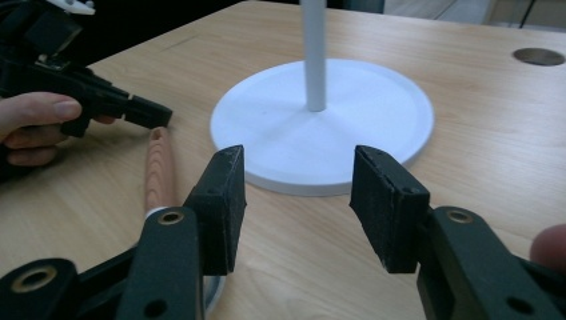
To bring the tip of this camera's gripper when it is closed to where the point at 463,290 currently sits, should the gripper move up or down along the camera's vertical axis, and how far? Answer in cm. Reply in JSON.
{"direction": "down", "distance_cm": 1.8}

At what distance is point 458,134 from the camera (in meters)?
0.249

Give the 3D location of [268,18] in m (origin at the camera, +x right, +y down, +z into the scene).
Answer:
(-0.025, -0.265, 0.540)

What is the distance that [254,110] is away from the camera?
0.292m

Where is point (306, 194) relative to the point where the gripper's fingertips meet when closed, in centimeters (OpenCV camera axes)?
(0.9, 1.9, 10.1)

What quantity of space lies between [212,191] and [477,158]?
8.96 inches

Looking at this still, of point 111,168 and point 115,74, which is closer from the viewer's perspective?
point 111,168

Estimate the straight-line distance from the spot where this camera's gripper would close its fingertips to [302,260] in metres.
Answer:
0.087

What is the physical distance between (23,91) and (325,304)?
269mm

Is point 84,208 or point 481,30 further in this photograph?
point 481,30

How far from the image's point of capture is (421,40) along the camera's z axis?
1.301 feet

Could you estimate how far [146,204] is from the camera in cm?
20.6

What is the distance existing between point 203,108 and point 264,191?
0.149 metres

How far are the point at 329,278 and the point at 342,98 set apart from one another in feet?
0.598

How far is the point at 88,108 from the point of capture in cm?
24.7

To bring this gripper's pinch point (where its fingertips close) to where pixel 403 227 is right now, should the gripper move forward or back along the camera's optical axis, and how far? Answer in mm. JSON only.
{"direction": "back", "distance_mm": 36}

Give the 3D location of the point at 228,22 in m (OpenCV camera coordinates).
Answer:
(-0.101, -0.262, 0.548)

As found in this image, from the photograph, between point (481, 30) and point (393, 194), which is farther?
point (481, 30)

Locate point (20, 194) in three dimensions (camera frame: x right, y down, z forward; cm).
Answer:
(-22.7, 3.0, 25.0)

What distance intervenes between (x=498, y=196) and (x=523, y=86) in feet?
0.549

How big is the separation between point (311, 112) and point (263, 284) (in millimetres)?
166

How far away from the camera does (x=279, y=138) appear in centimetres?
25.5

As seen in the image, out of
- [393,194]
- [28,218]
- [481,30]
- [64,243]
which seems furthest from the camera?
[481,30]

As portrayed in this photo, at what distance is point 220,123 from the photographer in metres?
0.279

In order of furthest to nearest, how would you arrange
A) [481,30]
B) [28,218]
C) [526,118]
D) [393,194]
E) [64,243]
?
1. [481,30]
2. [526,118]
3. [28,218]
4. [64,243]
5. [393,194]

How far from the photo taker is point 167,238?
6.2 centimetres

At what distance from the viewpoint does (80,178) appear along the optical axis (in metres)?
0.258
